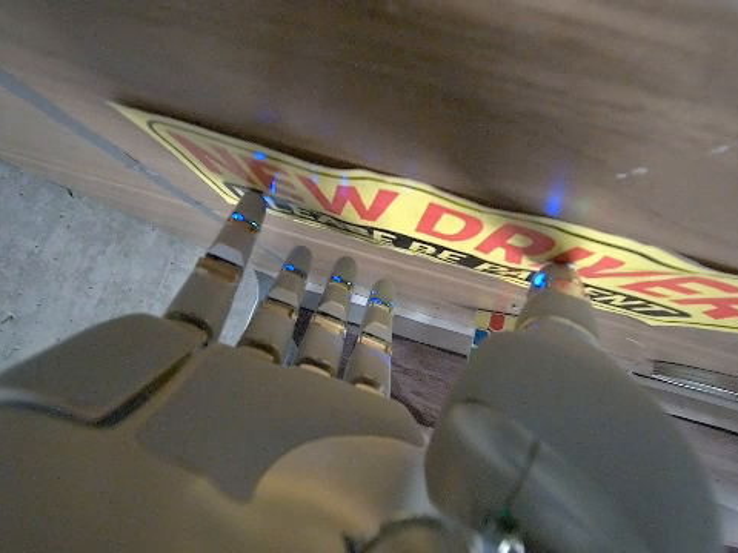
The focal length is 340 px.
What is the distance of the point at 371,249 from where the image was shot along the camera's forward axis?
22.1 cm

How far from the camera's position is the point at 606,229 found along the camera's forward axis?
10.6 centimetres

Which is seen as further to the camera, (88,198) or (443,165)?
(88,198)

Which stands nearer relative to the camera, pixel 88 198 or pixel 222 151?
pixel 222 151

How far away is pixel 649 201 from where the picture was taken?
87mm

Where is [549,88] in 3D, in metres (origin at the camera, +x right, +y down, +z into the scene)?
(0.032, -0.031, 0.062)

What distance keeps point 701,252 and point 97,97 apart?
203 mm

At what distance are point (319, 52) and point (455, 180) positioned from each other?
5.2cm

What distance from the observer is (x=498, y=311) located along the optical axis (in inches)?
13.06

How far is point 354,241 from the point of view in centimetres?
21.1

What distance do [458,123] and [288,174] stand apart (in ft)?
0.25

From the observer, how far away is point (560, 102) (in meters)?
0.07

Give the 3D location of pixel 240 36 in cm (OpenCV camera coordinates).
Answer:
(-2.7, -4.6, 7.1)

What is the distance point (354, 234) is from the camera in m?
0.20

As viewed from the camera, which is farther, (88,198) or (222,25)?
(88,198)

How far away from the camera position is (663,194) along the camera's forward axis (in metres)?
0.08

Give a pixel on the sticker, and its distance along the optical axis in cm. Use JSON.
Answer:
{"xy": [492, 231], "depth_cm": 13.3}

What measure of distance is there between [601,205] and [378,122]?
0.209 ft
